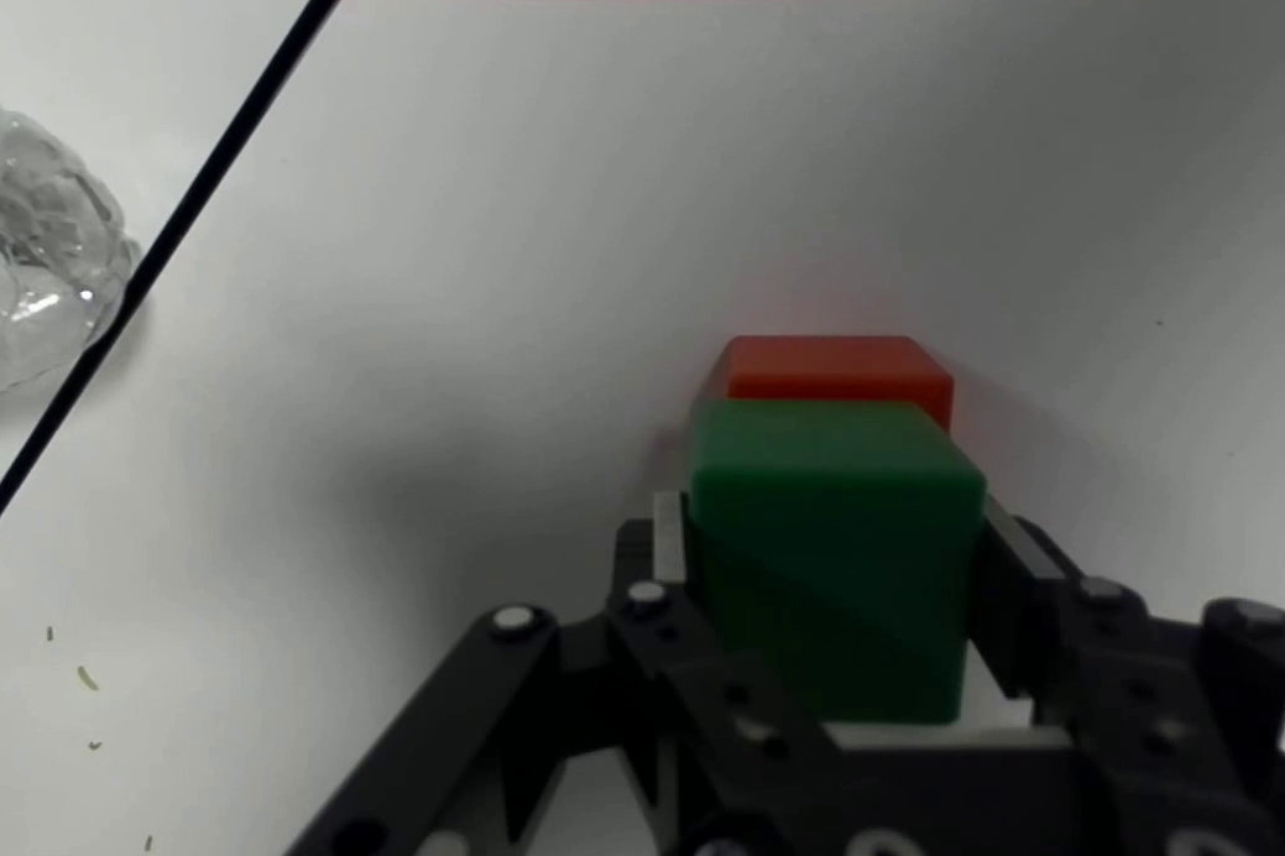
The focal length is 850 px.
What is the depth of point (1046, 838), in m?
0.081
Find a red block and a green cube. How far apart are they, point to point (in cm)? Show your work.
Red block: pixel (788, 368), depth ≈ 19.4 cm
Green cube: pixel (837, 487), depth ≈ 14.4 cm
Offset across the image ≈ 2.5 cm
Depth offset = 19.4 - 14.4 = 5.0 cm
Straight-line distance = √(offset across the image² + depth offset²) = √(2.5² + 5.0²) = 5.6 cm
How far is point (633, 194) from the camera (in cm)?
22.7
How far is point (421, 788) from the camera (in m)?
0.085
